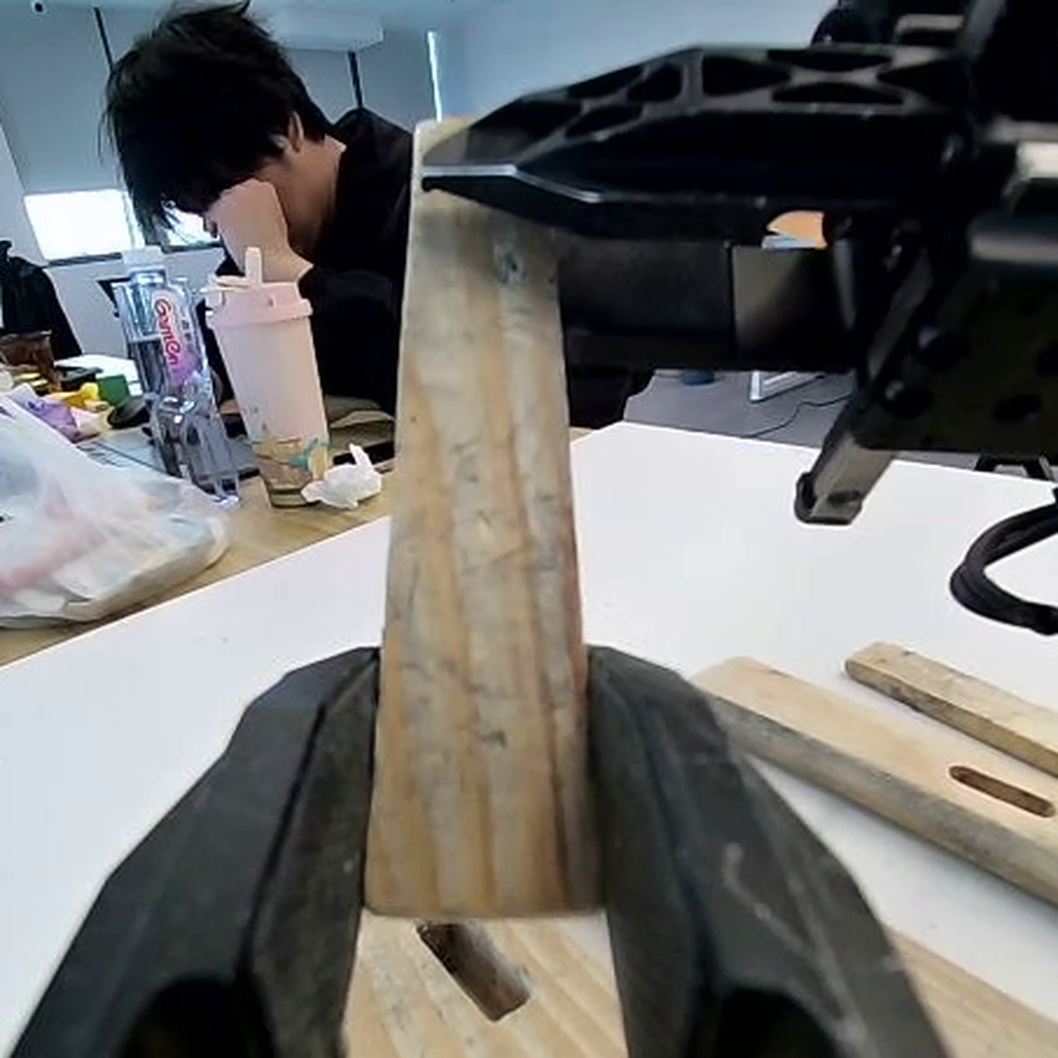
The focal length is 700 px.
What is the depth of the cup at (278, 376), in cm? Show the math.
Actual size: about 7.9 cm
Edge pixels: (235, 392), (316, 364)
Apparent size = sqrt((316 - 235)^2 + (392 - 364)^2) = 86 px
Distance = focal length * actual size / apparent size = 700 * 7.9 / 86 = 64.3 cm
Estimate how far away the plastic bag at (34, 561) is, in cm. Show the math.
Actual size: about 12.6 cm
Edge pixels: (4, 624), (85, 456)
Apparent size = sqrt((85 - 4)^2 + (624 - 456)^2) = 187 px
Distance = focal length * actual size / apparent size = 700 * 12.6 / 187 = 47.2 cm
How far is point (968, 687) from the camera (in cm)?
28.9
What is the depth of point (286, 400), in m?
0.642
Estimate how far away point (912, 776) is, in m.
0.248
